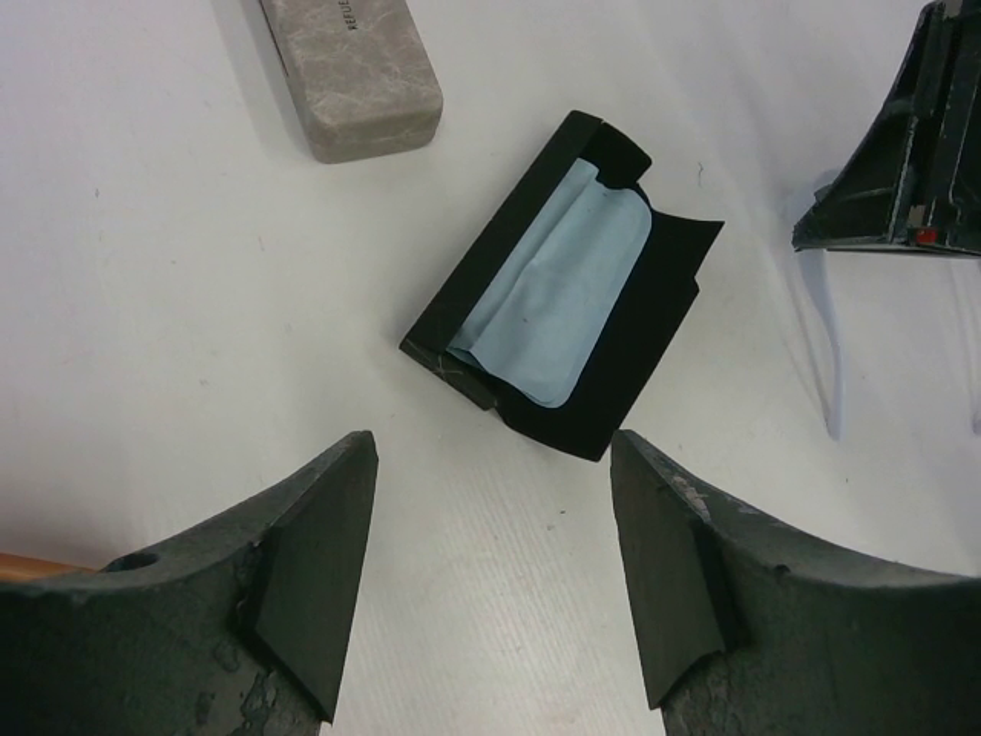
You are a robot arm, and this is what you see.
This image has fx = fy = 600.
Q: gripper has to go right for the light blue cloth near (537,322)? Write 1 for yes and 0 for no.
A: 1
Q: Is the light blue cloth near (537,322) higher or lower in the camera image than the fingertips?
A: higher
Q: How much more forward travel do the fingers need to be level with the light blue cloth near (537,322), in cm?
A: 12.7
